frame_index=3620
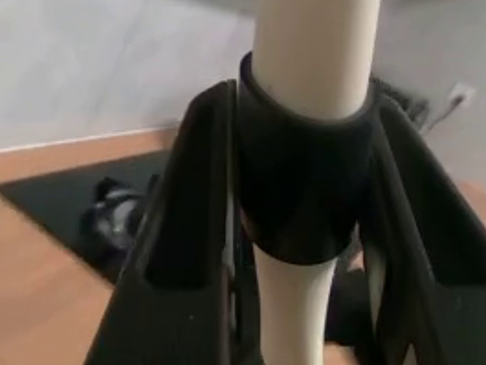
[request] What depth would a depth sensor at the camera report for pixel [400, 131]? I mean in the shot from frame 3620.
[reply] approx. 10.2 centimeters
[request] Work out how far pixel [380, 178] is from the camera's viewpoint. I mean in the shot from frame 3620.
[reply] approx. 9.7 centimeters
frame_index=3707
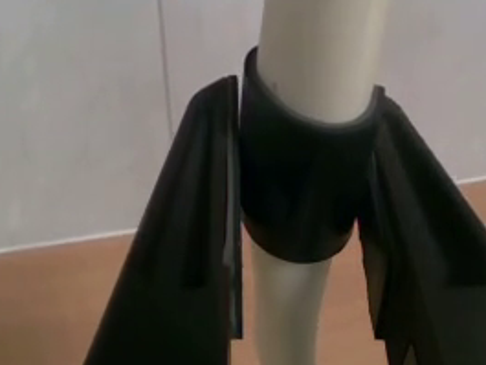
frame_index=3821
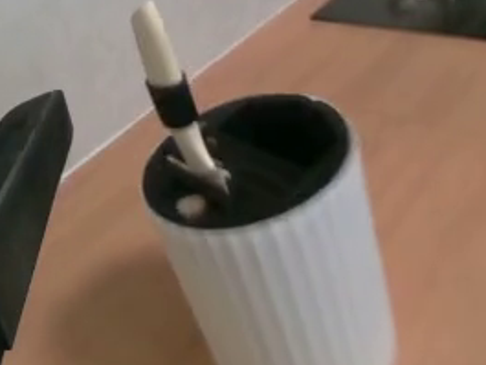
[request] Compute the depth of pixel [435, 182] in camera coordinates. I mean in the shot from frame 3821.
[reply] approx. 59.2 centimeters
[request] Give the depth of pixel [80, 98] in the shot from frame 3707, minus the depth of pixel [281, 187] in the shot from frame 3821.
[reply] 13.9 centimeters
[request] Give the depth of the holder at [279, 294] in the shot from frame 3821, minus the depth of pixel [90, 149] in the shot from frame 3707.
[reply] -15.7 centimeters
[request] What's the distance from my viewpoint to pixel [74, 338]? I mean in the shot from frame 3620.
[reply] approx. 60.9 centimeters
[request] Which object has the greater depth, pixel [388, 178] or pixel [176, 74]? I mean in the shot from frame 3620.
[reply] pixel [176, 74]
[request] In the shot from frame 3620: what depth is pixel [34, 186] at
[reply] approx. 81.8 centimeters
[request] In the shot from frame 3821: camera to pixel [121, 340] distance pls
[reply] approx. 53.4 centimeters
